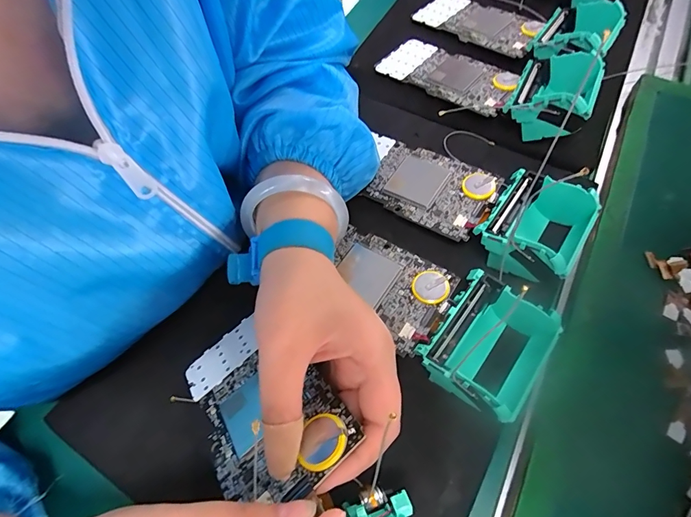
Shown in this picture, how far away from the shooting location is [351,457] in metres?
0.17

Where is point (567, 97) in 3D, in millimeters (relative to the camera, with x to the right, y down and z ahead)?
(165, -119, 275)

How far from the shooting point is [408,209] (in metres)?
0.29

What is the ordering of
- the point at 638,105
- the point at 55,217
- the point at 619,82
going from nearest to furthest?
the point at 55,217 → the point at 638,105 → the point at 619,82

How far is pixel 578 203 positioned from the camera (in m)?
0.26

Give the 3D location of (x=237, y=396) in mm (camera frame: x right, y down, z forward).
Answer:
(-60, 77, 218)

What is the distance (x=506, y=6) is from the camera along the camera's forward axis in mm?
404

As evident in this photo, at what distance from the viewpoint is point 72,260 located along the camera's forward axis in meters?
0.18

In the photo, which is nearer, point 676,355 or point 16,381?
point 16,381

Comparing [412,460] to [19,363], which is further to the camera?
[412,460]

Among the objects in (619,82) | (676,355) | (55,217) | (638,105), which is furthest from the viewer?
(619,82)

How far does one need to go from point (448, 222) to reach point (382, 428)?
0.16 meters

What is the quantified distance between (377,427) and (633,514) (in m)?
0.15

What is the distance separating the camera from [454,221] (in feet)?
0.90

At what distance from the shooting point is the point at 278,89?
264mm

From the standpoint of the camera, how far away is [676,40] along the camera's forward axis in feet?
1.28

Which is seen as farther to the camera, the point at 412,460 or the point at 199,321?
the point at 199,321

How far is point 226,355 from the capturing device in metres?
0.25

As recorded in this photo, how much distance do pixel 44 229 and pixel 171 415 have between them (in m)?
0.13

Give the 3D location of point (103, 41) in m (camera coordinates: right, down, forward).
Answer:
(-0.102, -0.092, 0.165)

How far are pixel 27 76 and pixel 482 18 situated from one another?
1.310 feet

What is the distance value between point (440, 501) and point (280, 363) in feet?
0.42

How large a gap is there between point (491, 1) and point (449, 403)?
0.42 metres
